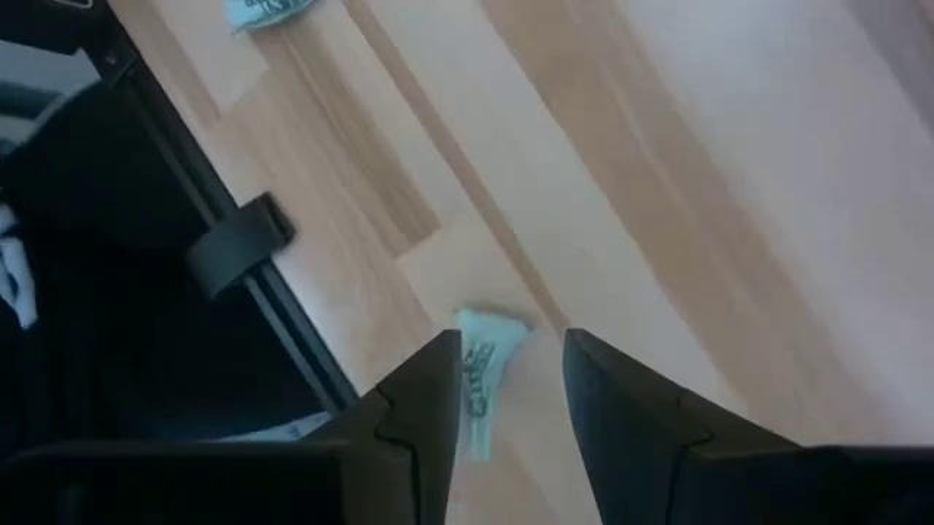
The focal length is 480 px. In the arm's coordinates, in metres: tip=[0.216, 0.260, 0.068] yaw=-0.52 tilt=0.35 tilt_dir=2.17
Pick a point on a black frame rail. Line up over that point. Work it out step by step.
Black frame rail: pixel (299, 333)
Where the gripper would land: (562, 273)
Offset right in the picture ≈ -0.122 m
Offset up in the picture ≈ -0.038 m
Picture right, in the arm's axes = (cos(yaw), sin(yaw)) = (cos(-0.52), sin(-0.52)) = (0.868, -0.497)
Picture up, in the arm's axes = (-sin(yaw), cos(yaw)) = (0.497, 0.868)
Move = offset right × picture right + offset up × picture up = -0.122 × (0.868, -0.497) + (-0.038) × (0.497, 0.868) = (-0.125, 0.028) m
Target = tip + move = (0.216, 0.260) + (-0.125, 0.028) = (0.091, 0.288) m
Length of the move = √((-0.125)² + 0.028²) = 0.128 m
Lined up before the move (within 0.02 m)? 0.128 ≥ 0.02, so no
